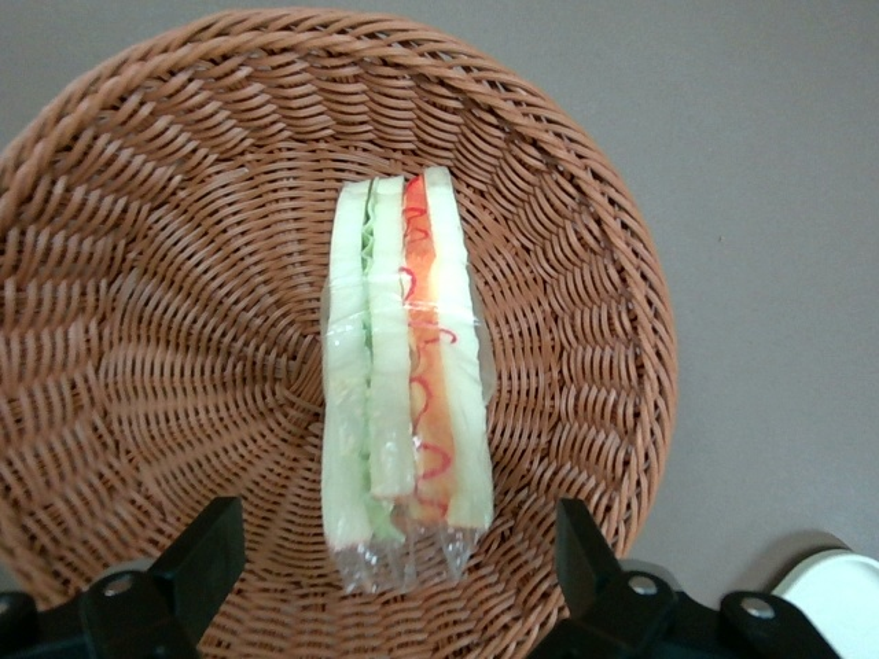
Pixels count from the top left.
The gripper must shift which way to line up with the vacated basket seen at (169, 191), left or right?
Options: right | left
left
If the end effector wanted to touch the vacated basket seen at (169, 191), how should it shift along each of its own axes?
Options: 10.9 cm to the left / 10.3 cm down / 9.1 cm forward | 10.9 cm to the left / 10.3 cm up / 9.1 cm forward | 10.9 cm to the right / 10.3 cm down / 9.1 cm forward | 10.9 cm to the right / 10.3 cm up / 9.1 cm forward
10.9 cm to the left / 10.3 cm up / 9.1 cm forward
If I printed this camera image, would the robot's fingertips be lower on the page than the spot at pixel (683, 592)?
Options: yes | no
no
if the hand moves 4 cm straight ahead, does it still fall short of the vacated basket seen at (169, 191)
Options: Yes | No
Yes
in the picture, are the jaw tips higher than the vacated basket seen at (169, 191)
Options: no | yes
no
